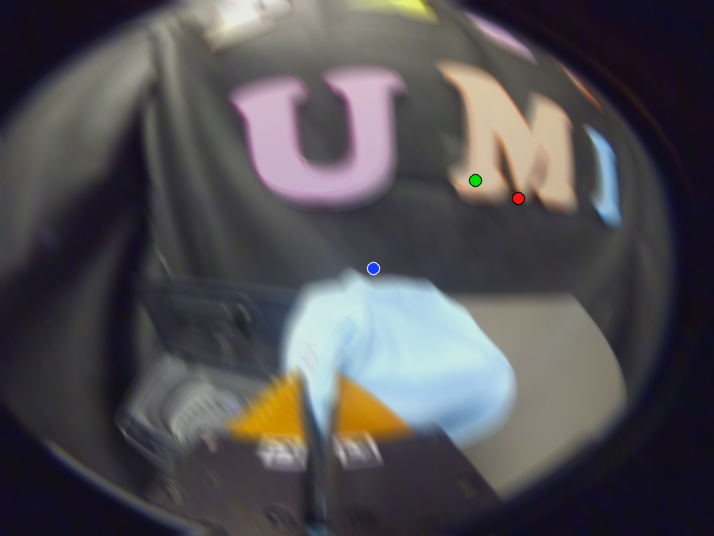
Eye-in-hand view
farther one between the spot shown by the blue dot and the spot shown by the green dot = spot shown by the blue dot
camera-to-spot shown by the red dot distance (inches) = 14.3
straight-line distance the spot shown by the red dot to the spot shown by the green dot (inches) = 3.9
